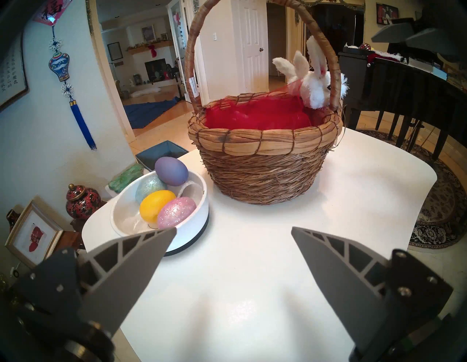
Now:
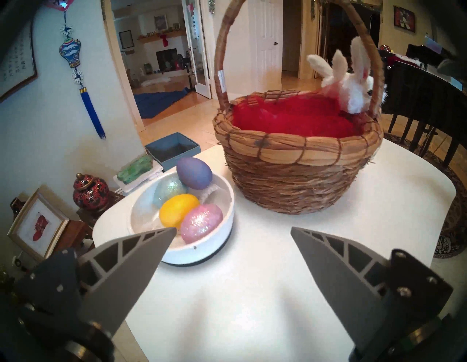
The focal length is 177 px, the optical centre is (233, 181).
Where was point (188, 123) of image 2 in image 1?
[178, 131]
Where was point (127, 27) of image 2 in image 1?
[115, 39]
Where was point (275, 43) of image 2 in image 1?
[261, 49]
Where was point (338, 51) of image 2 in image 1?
[297, 52]
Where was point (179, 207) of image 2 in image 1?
[157, 202]
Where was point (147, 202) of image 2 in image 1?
[129, 201]
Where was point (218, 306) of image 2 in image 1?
[192, 289]
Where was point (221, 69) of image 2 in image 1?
[192, 76]
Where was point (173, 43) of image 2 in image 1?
[161, 53]
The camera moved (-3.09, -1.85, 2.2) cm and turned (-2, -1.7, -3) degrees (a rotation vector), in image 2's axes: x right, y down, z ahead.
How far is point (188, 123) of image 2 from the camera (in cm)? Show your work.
In image 1: (178, 131)
Lens distortion: small
With the camera's turn undone = (178, 131) rotated by (2, 1.7, 3) degrees = (186, 122)
Disparity in x = 186 - 188 = -2 px, too small to triangulate
Depth by eye ~ 256.3 cm
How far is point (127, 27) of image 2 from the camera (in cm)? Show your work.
In image 1: (115, 39)
Lens distortion: too large to triangulate
Depth by eye ~ 415.8 cm
